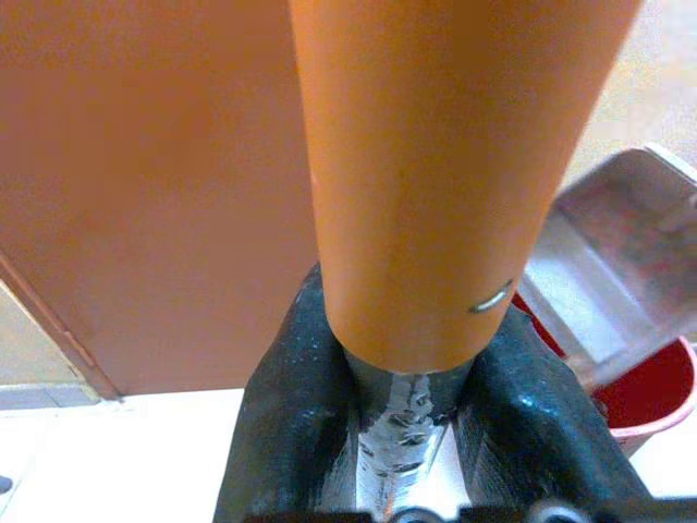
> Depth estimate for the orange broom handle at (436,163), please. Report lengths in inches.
1.9 inches
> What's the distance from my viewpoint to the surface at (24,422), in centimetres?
95.1 centimetres
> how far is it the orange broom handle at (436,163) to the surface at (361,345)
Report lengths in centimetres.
2.7 centimetres
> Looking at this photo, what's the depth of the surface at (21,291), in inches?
30.1 inches
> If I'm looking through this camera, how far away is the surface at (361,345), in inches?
2.4 inches
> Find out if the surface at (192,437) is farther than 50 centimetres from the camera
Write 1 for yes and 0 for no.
1
